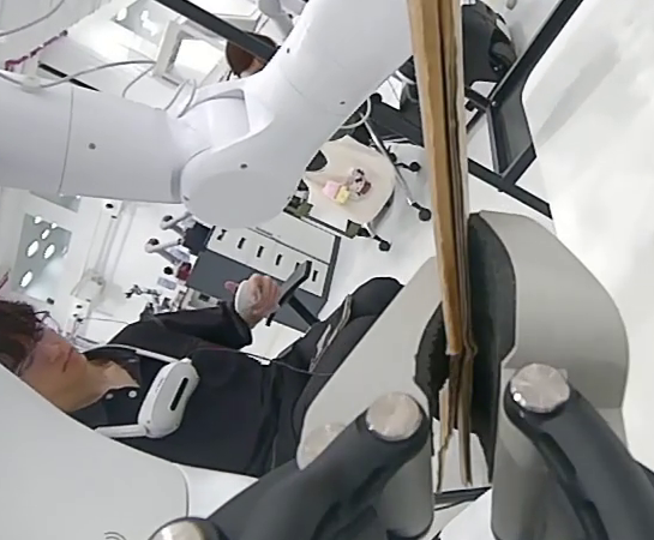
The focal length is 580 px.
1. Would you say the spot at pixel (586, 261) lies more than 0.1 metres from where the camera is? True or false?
True
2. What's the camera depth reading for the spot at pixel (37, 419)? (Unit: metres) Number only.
0.403
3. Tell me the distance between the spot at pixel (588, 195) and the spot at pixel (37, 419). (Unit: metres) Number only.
0.365
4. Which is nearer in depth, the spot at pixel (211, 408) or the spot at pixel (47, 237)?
spot at pixel (211, 408)
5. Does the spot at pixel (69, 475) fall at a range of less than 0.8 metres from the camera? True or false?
True
